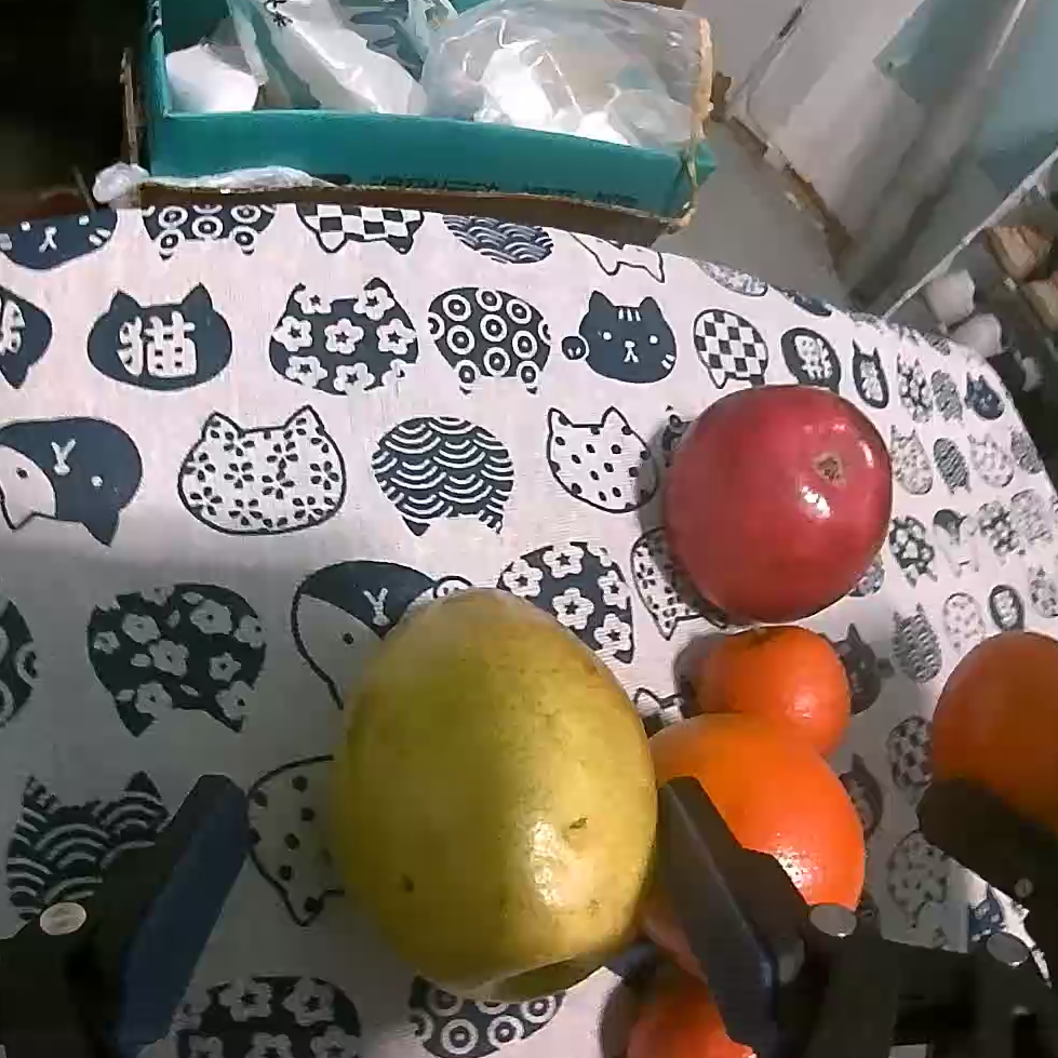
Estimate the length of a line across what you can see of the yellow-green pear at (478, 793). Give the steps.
Actual size ≈ 5.3 cm
Edges: (330, 785), (657, 803)
Apparent size = √((657 − 330)² + (803 − 785)²) = 327 px
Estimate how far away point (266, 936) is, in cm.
12.1
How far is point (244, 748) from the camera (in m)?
0.134
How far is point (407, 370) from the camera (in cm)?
17.7
